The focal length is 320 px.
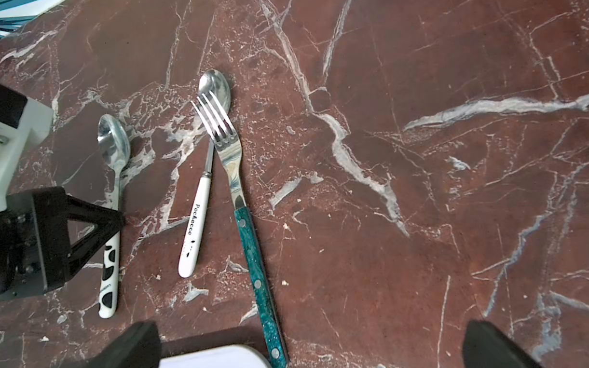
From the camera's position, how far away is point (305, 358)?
246mm

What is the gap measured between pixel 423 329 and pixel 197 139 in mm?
243

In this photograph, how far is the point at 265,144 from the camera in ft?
0.95

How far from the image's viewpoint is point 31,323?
359mm

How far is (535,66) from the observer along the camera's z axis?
21.5cm

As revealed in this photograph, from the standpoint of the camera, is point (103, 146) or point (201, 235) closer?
point (201, 235)

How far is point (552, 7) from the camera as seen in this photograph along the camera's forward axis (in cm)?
21.6

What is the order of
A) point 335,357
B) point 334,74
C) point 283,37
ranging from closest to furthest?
point 335,357, point 334,74, point 283,37

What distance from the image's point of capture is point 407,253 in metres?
0.23

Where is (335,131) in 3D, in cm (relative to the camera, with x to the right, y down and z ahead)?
(3.5, -4.1, 26.5)

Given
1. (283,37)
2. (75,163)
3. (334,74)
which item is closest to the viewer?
(334,74)

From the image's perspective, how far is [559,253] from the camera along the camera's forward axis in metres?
0.20

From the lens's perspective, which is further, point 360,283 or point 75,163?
point 75,163

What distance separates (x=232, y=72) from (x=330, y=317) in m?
0.22

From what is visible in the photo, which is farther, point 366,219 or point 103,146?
point 103,146

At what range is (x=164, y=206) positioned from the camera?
320 mm

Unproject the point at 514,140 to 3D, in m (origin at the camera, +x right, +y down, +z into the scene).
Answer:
(0.151, -0.028, 0.214)

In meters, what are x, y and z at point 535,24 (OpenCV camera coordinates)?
(0.175, -0.108, 0.219)

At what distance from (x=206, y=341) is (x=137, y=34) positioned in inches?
12.68

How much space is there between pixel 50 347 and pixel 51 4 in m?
0.45

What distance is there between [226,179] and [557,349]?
0.26m

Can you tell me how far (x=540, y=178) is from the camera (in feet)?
0.67
